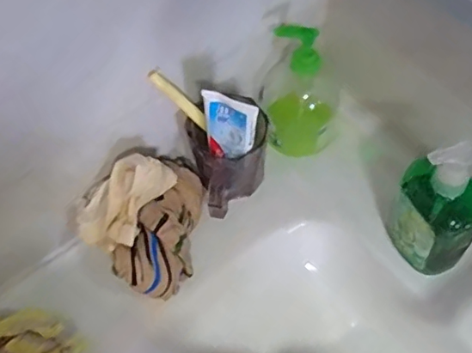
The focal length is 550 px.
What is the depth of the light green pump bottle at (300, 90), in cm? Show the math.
Edge pixels: (308, 26), (292, 156)
Real size ~ 14.0 cm
Size in pixels = sqrt((308 - 292)**2 + (156 - 26)**2) = 131 px
Depth = focal length * real size / size in pixels = 550 * 14.0 / 131 = 58.8 cm
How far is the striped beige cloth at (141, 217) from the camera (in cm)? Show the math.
Edge pixels: (140, 153), (140, 293)
Real size ~ 13.6 cm
Size in pixels = 293 - 153 = 140 px
Depth = focal length * real size / size in pixels = 550 * 13.6 / 140 = 53.4 cm
